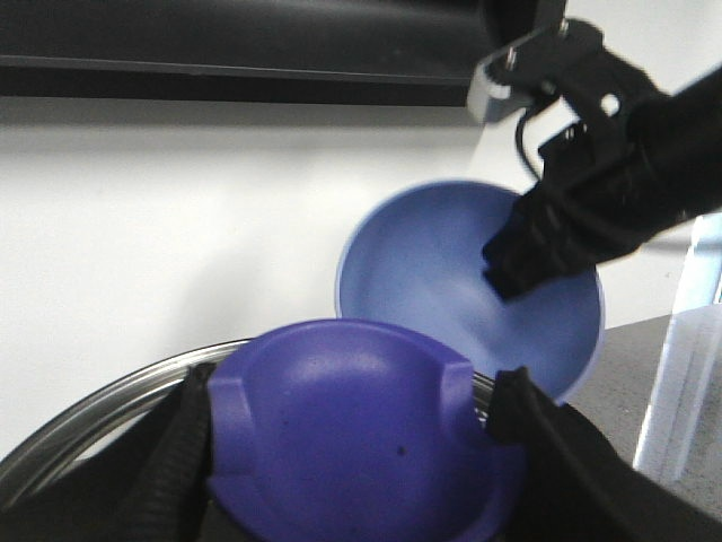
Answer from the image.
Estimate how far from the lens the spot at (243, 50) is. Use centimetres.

Somewhere near 39.4 cm.

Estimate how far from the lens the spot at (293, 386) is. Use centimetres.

Somewhere near 11.6 cm.

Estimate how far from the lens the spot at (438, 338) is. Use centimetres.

Somewhere near 34.2 cm.

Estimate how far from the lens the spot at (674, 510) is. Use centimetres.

Somewhere near 7.0 cm.

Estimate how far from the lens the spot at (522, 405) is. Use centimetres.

Somewhere near 9.8 cm.

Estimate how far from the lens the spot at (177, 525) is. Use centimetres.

Somewhere near 8.7 cm.

